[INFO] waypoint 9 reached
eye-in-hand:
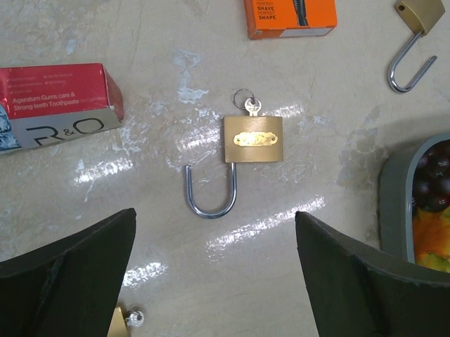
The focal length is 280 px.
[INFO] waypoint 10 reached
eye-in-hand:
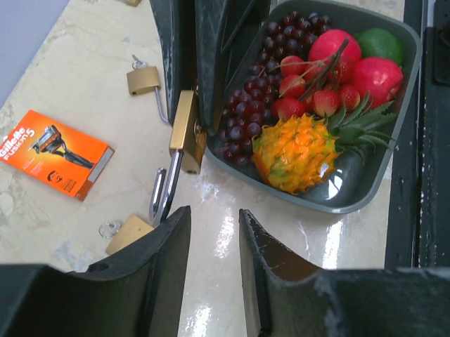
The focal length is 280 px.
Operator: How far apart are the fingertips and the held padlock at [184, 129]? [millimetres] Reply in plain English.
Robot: The held padlock at [184, 129] is 50 mm away.
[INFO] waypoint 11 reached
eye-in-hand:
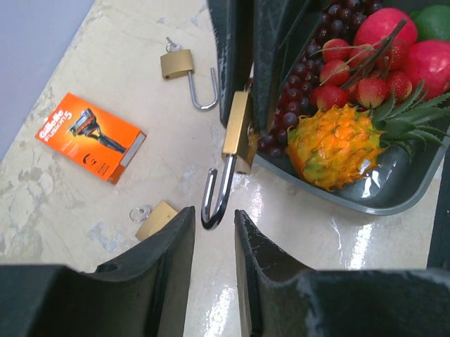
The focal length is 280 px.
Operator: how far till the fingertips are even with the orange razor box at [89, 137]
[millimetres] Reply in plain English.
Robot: Around 267 mm to go.
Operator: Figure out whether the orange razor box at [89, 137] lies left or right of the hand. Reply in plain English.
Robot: Looks like left.
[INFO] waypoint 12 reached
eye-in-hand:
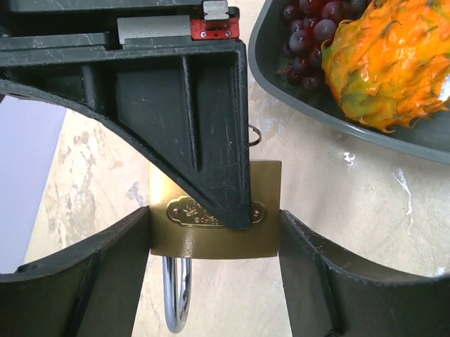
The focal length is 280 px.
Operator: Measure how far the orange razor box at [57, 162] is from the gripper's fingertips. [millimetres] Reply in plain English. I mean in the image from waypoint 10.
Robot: Roughly 398 mm.
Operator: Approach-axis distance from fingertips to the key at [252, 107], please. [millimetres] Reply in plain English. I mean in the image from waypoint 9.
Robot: The key at [252, 107]: 173 mm.
